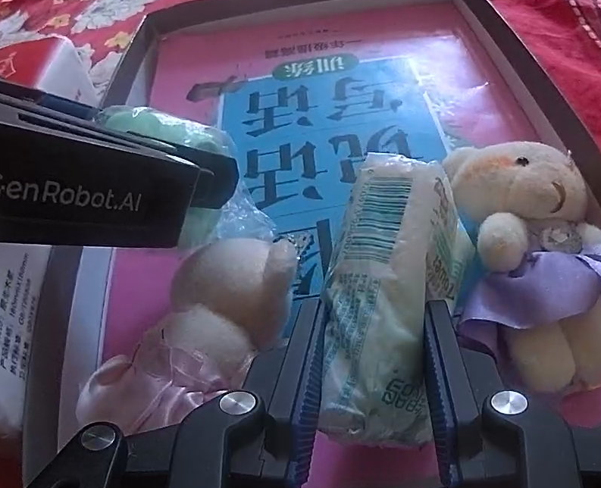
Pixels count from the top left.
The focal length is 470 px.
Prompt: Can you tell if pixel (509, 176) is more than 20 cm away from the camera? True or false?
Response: false

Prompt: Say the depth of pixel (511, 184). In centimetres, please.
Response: 14.9 cm

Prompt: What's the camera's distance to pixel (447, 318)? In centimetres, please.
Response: 10.6 cm

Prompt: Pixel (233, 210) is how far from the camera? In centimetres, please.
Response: 16.7 cm

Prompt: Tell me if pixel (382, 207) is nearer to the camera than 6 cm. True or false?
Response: false

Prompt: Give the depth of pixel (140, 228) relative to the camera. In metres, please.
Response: 0.090 m

